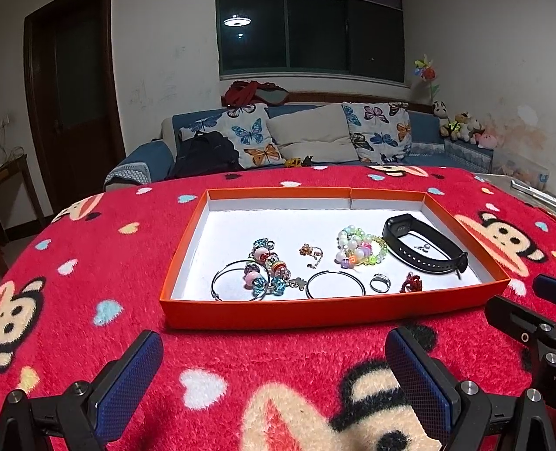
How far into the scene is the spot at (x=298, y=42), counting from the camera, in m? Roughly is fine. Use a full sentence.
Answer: Measured from the camera, the spot at (x=298, y=42) is 2.3 meters away.
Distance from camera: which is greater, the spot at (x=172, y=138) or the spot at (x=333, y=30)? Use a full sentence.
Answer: Given the spot at (x=172, y=138) and the spot at (x=333, y=30), the farther one from the lens is the spot at (x=333, y=30).
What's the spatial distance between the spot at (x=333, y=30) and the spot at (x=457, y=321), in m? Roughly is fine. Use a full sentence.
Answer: The segment joining the spot at (x=333, y=30) and the spot at (x=457, y=321) has a length of 3.1 meters.
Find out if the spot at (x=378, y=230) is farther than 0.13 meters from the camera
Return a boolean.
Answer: true
